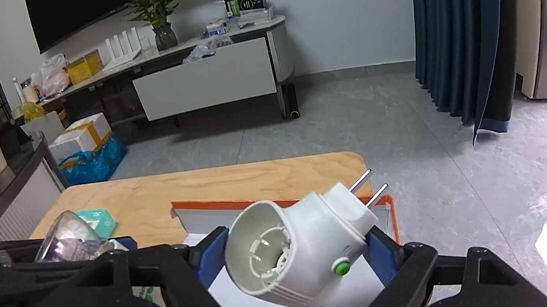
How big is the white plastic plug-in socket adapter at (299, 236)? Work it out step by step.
Physical span ≈ 6.0 cm
Opposite edges: (255, 297), (339, 182)
Span in the image = √((339 - 255)² + (297 - 182)²) = 142 px
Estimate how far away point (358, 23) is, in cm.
142.1
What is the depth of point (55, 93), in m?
1.222
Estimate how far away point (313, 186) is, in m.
0.359
